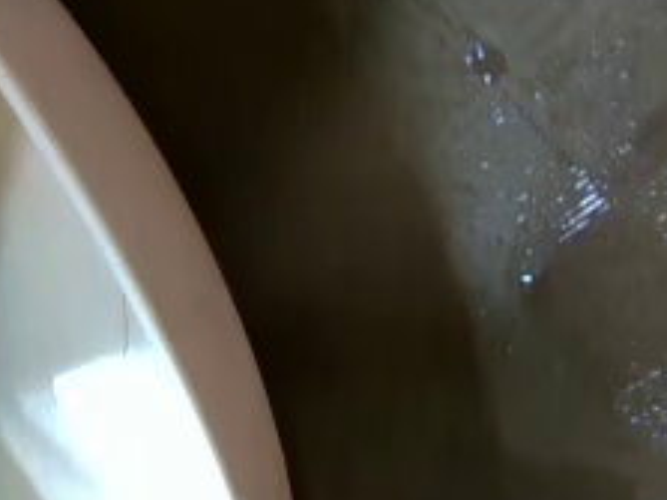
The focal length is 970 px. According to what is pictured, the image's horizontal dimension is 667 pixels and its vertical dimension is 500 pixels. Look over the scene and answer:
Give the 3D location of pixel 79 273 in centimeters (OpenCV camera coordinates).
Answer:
(-2.6, 0.2, 9.6)

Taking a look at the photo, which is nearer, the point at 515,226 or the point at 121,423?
the point at 515,226

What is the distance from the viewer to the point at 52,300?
0.326 ft

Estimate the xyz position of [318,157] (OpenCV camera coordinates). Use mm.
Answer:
(-1, -8, 82)

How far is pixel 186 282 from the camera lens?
0.085m

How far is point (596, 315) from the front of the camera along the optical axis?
7.7cm

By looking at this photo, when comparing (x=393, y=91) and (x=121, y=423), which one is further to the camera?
(x=121, y=423)

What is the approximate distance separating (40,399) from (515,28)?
66 mm

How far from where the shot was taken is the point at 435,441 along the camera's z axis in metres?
0.088

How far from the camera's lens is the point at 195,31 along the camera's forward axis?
0.083 m

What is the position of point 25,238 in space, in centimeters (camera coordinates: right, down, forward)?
(-3.2, -0.1, 9.8)

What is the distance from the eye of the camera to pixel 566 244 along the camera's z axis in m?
0.076

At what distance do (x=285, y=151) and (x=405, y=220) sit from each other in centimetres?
1.2

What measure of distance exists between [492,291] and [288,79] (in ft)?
0.079

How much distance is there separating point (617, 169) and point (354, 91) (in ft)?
0.069

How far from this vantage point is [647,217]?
0.238 ft

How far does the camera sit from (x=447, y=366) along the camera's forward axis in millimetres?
84

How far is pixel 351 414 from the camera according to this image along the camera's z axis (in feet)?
0.298
